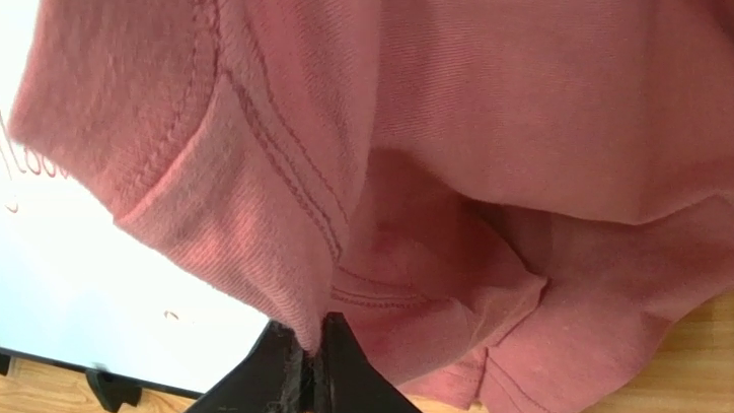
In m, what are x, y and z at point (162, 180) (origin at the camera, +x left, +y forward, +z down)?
(0.035, 0.109, -0.004)

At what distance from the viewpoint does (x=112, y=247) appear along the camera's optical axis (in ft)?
1.066

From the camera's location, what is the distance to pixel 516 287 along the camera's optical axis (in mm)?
241

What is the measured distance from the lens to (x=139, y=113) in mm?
106

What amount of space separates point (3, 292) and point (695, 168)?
39.3cm

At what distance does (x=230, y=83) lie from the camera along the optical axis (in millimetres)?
110

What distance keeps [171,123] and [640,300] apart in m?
0.199

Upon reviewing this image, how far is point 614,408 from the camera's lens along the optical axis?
0.270 m

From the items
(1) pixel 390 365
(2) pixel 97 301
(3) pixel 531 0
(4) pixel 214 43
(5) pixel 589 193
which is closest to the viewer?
(4) pixel 214 43

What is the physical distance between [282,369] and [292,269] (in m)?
0.023

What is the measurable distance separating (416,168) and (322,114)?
8.4 centimetres

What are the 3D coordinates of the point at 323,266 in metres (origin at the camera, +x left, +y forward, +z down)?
(0.008, 0.124, 0.012)

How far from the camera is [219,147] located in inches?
4.34

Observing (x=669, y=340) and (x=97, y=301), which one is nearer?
(x=669, y=340)

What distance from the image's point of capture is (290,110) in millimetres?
119

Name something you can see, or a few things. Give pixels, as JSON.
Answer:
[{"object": "t-shirt", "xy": [531, 81]}]

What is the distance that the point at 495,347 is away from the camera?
272mm

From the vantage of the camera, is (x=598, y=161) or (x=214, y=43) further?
(x=598, y=161)
